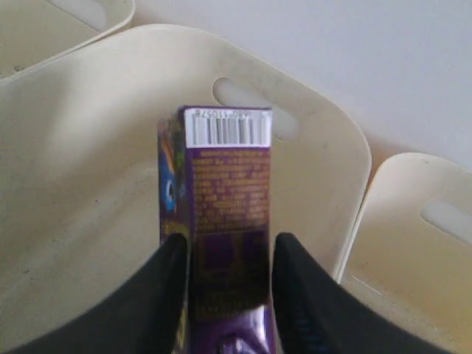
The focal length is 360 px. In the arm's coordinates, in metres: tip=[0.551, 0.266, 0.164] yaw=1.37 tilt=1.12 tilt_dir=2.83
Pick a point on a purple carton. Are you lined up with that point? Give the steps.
Purple carton: at (228, 192)
Spot straight below the gripper: (233, 258)
Offset right in the picture ≈ -0.008 m
Offset up in the picture ≈ 0.008 m
Picture right, in the arm's axes = (cos(yaw), sin(yaw)) = (cos(1.37), sin(1.37)) = (0.199, 0.980)
Picture up, in the arm's axes = (-sin(yaw), cos(yaw)) = (-0.980, 0.199)
Move = offset right × picture right + offset up × picture up = -0.008 × (0.199, 0.980) + 0.008 × (-0.980, 0.199) = (-0.009, -0.006) m
Goal = tip + move = (0.551, 0.266) + (-0.009, -0.006) = (0.542, 0.260) m
Length of the move = √((-0.009)² + (-0.006)²) = 0.011 m
Lined up (within 0.02 m)? 0.011 < 0.02, so yes
